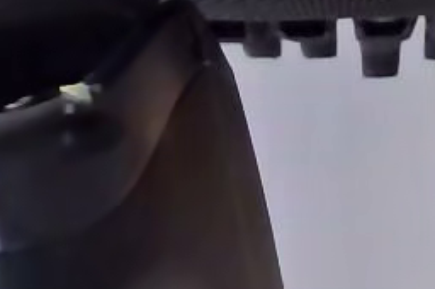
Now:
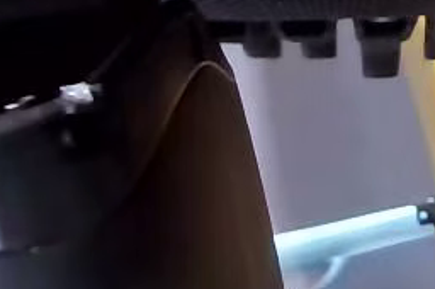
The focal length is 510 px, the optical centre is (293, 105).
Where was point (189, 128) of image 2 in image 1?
on the gripper
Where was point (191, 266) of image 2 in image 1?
on the gripper
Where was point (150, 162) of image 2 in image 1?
on the gripper
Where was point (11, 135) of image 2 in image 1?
on the gripper
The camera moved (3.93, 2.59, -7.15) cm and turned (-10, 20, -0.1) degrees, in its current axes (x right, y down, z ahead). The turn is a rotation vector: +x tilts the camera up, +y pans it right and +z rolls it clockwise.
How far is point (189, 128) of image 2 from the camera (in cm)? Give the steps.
Same point in image 1: it moves with the camera, so can't triangulate
Estimated depth ≈ 6.1 cm
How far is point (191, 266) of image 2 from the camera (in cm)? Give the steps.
Same point in image 1: it moves with the camera, so can't triangulate
Estimated depth ≈ 5.9 cm
